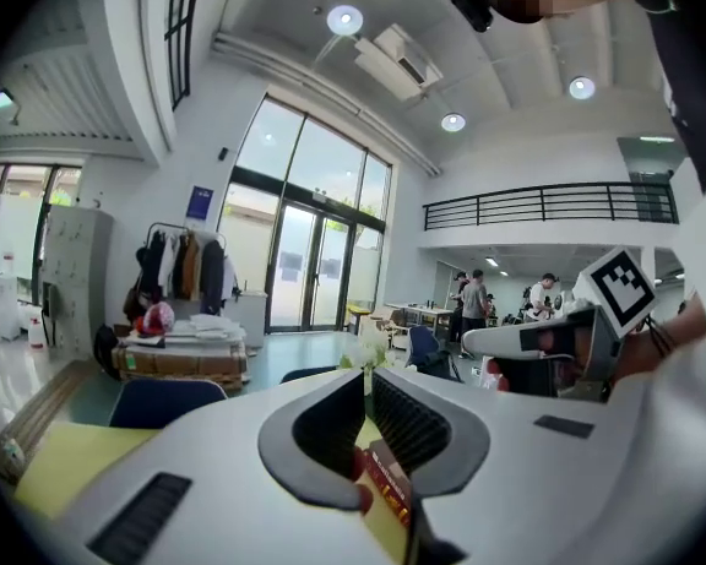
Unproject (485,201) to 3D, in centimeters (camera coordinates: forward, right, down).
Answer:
(360.1, 317.2, -194.1)

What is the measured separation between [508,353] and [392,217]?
178.33 inches

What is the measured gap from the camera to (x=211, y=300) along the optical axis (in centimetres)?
199.8

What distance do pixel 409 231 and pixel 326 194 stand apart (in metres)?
2.37

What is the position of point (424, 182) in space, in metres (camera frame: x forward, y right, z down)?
(4.959, 2.156, -3.066)

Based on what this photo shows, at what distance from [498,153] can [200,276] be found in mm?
6419

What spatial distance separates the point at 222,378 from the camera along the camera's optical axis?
1434 millimetres

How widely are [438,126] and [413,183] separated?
179.9 cm

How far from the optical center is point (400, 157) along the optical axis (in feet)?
13.95

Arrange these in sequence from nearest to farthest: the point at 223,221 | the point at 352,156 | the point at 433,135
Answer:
1. the point at 223,221
2. the point at 352,156
3. the point at 433,135

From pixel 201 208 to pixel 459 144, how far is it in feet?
20.45

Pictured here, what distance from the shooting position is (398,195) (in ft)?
14.20

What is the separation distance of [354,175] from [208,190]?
2997mm

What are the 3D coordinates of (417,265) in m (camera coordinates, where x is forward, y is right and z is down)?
(4.933, 1.782, -0.475)

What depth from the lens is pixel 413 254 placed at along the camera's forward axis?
4.80 meters

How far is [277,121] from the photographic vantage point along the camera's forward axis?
2744 millimetres

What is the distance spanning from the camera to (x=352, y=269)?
4.07 metres

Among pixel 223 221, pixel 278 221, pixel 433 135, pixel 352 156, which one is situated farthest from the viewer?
pixel 433 135

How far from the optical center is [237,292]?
7.502 ft

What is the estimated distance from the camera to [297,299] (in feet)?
11.23

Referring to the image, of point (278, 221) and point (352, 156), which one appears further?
point (352, 156)

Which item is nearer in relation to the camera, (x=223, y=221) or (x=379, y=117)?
(x=223, y=221)

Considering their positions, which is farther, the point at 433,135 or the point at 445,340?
the point at 433,135
